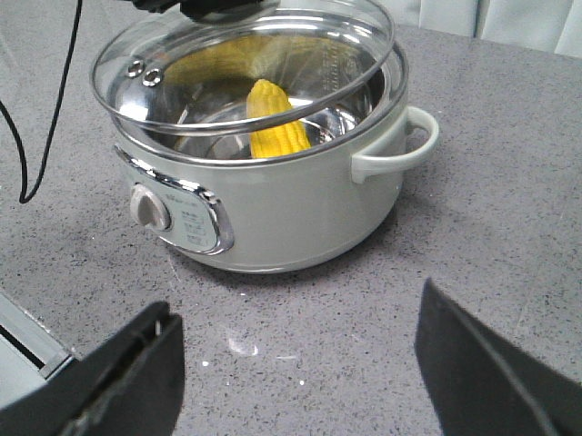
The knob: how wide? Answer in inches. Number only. 1.4
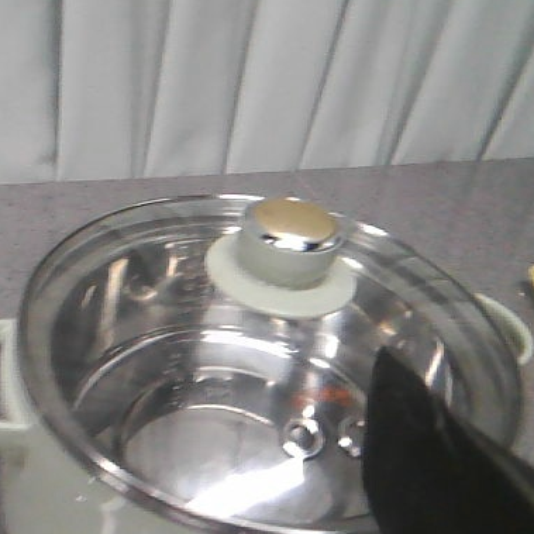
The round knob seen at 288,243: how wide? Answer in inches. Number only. 1.6
